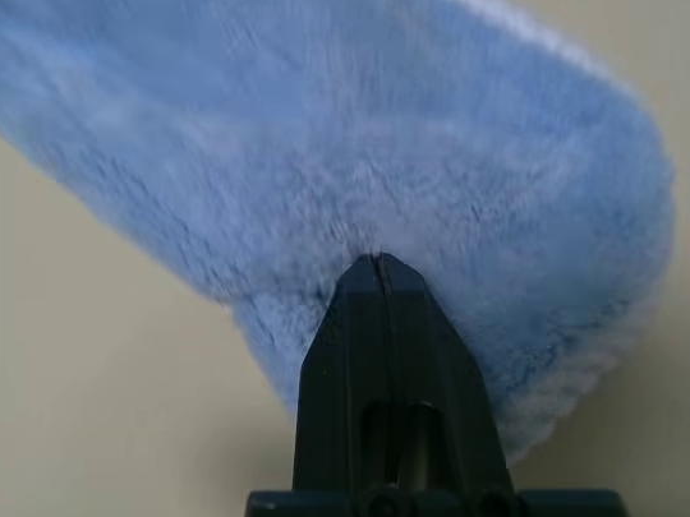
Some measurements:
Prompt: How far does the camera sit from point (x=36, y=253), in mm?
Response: Estimated at 145 millimeters.

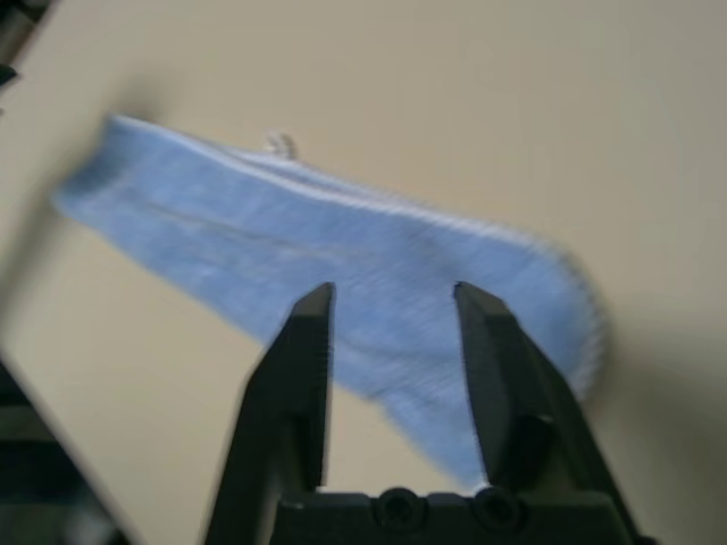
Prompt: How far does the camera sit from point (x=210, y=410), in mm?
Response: Estimated at 287 millimeters.

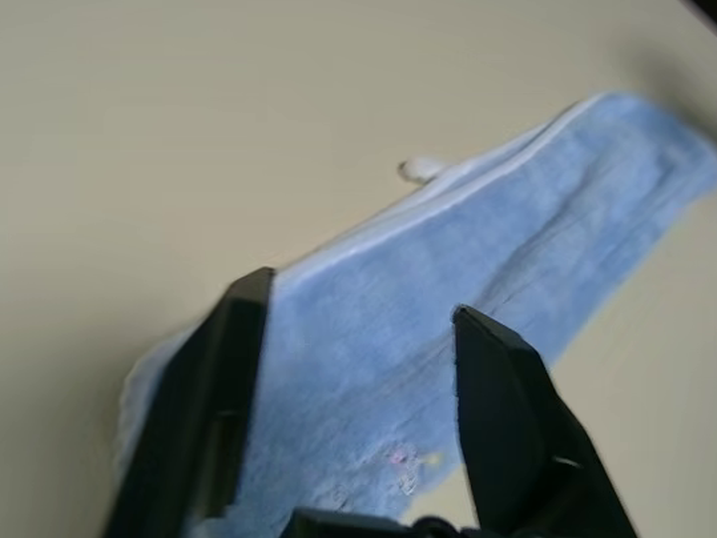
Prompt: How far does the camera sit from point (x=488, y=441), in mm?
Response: Estimated at 102 millimeters.

